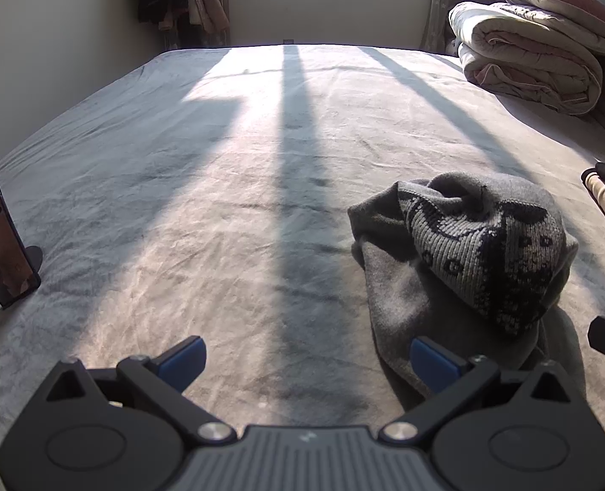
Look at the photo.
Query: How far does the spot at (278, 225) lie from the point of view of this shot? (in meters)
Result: 0.332 meters.
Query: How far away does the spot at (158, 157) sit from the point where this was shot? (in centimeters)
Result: About 47.5 centimeters.
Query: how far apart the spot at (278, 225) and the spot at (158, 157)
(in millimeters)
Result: It's about 285 millimeters.
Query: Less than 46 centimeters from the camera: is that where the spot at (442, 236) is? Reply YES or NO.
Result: YES
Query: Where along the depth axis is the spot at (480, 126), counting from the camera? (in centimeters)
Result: Approximately 53.6 centimeters.
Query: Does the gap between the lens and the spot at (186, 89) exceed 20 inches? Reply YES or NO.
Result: YES
